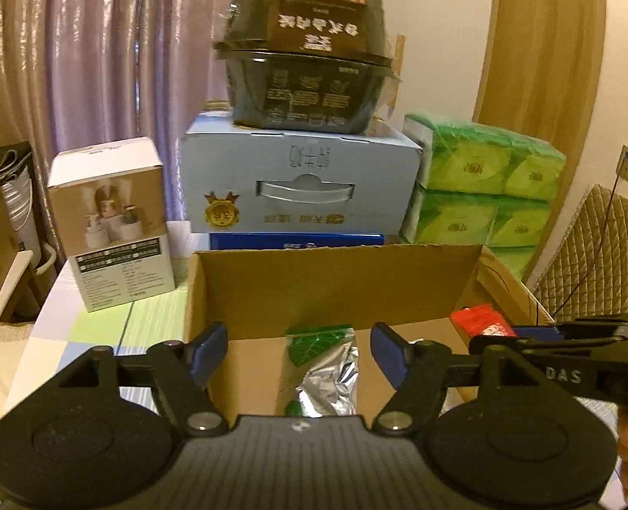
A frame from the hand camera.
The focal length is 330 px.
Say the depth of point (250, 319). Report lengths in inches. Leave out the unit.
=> 13.6
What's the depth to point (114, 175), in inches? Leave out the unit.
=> 11.2
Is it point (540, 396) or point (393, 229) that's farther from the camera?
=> point (393, 229)
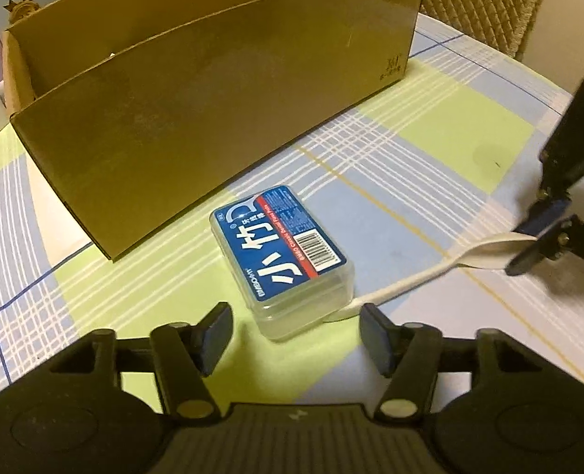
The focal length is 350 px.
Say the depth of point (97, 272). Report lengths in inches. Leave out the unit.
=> 8.3
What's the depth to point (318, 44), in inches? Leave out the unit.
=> 8.4
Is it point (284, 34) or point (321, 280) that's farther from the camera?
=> point (284, 34)
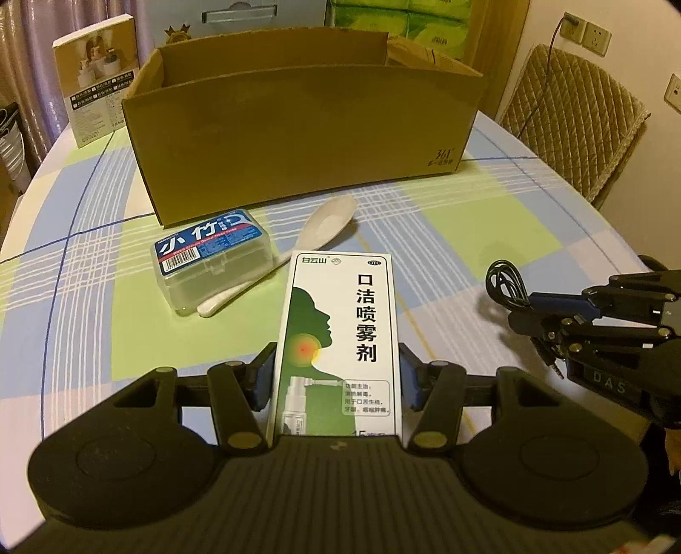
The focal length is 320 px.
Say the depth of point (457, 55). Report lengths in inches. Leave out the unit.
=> 18.6
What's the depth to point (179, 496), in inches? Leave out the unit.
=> 1.5
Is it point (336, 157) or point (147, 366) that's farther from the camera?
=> point (336, 157)
